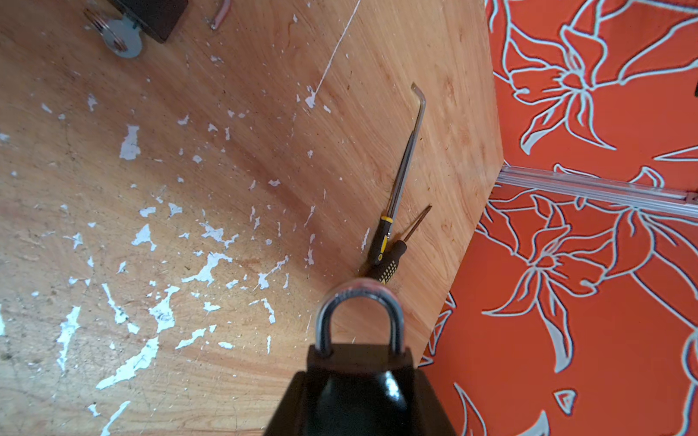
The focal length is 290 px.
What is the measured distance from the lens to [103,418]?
198 millimetres

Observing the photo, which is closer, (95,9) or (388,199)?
(95,9)

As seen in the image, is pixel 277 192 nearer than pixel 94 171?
No

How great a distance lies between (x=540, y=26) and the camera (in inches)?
18.82

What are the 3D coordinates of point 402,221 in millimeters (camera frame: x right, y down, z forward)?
(80, 5, 431)

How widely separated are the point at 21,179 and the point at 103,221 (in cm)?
3.8

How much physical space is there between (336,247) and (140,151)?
0.202 meters

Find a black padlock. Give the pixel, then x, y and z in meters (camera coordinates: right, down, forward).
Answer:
[358,359], at (0.003, 0.039, 0.086)

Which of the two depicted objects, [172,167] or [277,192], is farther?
[277,192]

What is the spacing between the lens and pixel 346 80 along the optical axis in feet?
0.947

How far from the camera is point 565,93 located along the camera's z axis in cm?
54.6

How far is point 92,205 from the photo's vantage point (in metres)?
0.170

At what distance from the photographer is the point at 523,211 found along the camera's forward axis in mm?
743

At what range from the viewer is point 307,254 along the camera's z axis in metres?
0.303

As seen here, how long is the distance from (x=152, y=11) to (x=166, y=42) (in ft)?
0.059

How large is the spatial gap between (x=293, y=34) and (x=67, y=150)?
168 millimetres

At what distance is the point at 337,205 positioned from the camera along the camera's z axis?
319 mm

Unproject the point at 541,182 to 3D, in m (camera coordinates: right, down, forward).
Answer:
(0.502, -0.087, 0.744)
